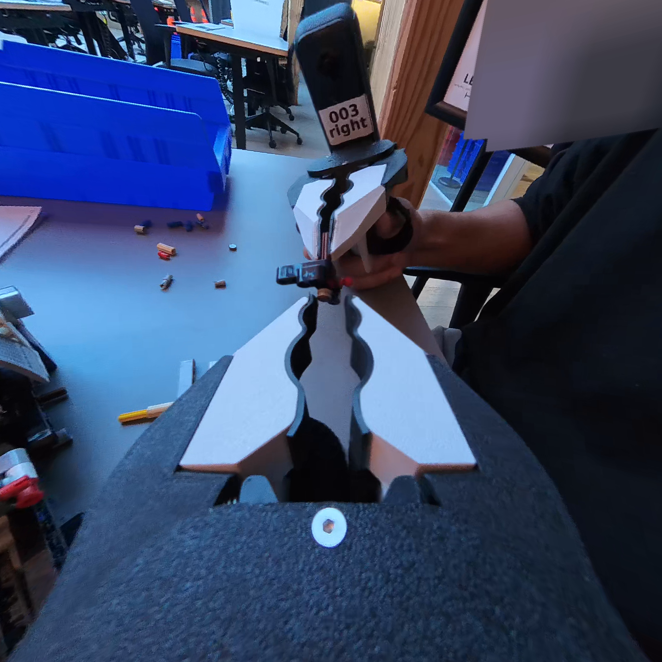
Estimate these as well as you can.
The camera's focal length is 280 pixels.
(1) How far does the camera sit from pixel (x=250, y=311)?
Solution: 24.9 cm.
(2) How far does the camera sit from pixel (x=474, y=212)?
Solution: 32.2 cm.
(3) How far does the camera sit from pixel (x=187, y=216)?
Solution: 33.7 cm.
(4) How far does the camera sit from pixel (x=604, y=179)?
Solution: 22.9 cm.
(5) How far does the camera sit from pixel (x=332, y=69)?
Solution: 20.0 cm.
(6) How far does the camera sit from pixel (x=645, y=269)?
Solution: 18.9 cm.
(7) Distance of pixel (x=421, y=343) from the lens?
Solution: 25.8 cm.
